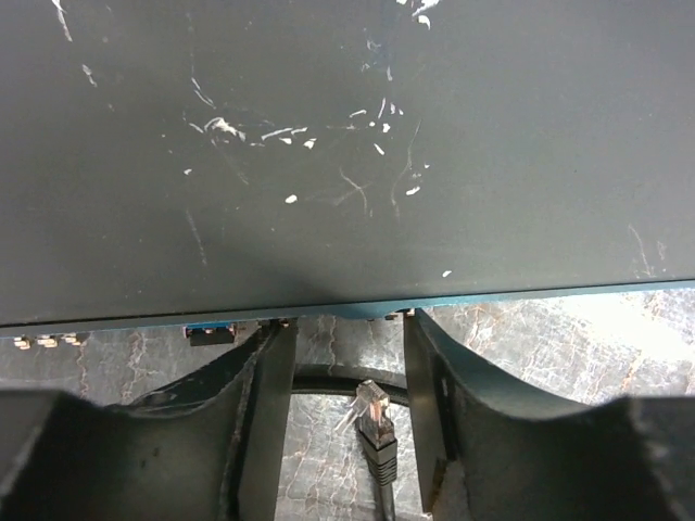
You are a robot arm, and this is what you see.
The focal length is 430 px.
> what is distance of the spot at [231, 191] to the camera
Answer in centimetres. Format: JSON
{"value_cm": 10.0}
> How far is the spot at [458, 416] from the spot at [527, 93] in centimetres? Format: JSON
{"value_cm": 8.7}
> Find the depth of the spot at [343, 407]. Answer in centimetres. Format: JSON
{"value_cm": 16.5}
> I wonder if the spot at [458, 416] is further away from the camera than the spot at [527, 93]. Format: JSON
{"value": false}
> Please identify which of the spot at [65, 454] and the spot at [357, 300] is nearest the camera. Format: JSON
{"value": "spot at [65, 454]"}
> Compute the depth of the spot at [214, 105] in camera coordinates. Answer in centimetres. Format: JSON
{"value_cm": 9.6}
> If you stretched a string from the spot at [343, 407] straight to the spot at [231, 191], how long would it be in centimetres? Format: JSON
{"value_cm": 10.1}
